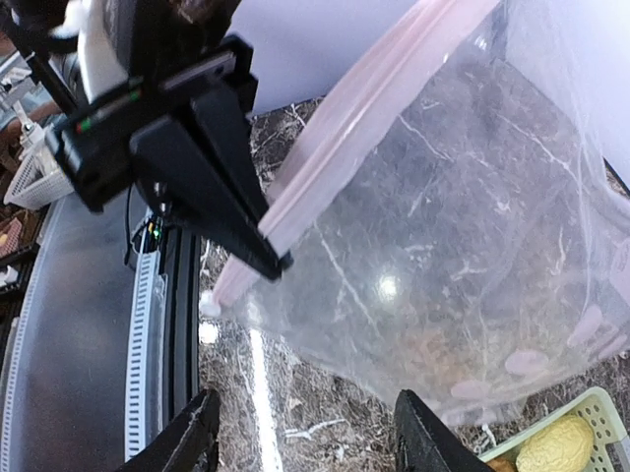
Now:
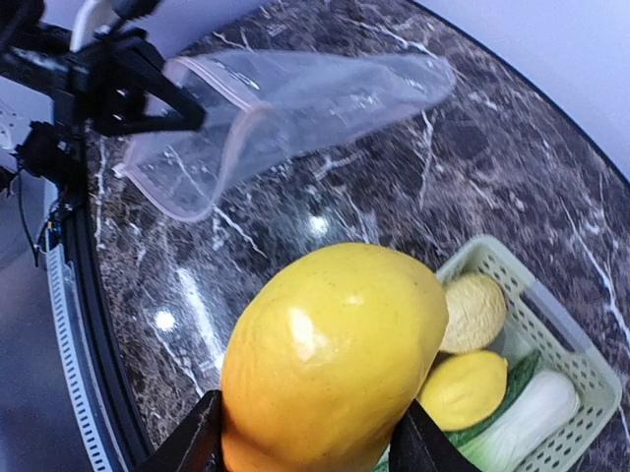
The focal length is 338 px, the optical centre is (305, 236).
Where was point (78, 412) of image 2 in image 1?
[129, 425]
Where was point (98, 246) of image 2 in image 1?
[202, 271]
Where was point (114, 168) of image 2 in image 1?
hidden
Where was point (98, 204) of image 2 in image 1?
hidden
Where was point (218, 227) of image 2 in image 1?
[342, 300]
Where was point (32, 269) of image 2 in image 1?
[119, 264]
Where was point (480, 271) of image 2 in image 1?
[579, 415]
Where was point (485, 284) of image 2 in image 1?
[584, 430]
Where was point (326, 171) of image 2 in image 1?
[462, 276]
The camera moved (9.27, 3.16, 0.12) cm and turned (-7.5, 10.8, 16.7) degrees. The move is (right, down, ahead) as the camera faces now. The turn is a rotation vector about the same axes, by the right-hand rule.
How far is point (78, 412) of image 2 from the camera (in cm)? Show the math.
Same point in image 1: (129, 425)
Lens distortion: too large to triangulate
Estimated depth ~ 36.5 cm
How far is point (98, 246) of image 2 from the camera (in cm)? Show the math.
Same point in image 1: (202, 271)
Lens distortion: too large to triangulate
Estimated depth ~ 46.5 cm
